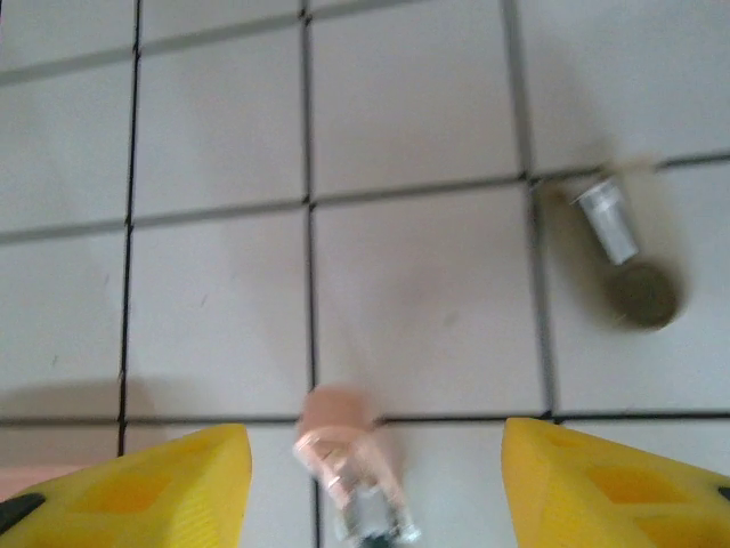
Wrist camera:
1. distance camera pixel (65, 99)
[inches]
Looks like 10.1 inches.
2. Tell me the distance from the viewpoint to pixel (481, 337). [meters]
Around 0.190 meters.
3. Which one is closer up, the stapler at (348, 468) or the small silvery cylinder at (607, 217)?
The stapler is closest.
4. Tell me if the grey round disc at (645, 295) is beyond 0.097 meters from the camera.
yes
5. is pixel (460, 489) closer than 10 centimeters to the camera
no
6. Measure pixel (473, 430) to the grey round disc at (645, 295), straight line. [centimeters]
Around 8.4 centimeters.
